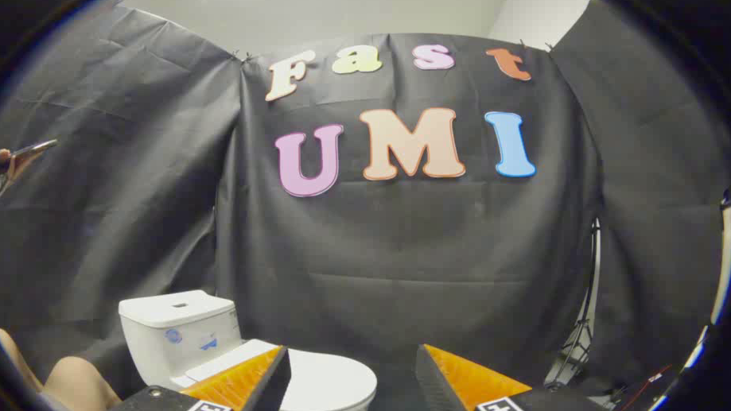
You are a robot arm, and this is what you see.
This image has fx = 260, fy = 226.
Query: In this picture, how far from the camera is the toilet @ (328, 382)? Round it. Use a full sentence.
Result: From the viewpoint of this photo, the toilet @ (328, 382) is 45 centimetres away.
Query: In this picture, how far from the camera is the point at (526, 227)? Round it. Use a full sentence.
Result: From the viewpoint of this photo, the point at (526, 227) is 75 centimetres away.
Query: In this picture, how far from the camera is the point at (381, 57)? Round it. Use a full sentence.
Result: From the viewpoint of this photo, the point at (381, 57) is 105 centimetres away.
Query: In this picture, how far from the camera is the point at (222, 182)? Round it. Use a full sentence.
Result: From the viewpoint of this photo, the point at (222, 182) is 101 centimetres away.
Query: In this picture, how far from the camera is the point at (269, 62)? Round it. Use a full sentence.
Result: From the viewpoint of this photo, the point at (269, 62) is 124 centimetres away.
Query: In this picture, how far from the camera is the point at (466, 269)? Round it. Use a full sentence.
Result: From the viewpoint of this photo, the point at (466, 269) is 77 centimetres away.
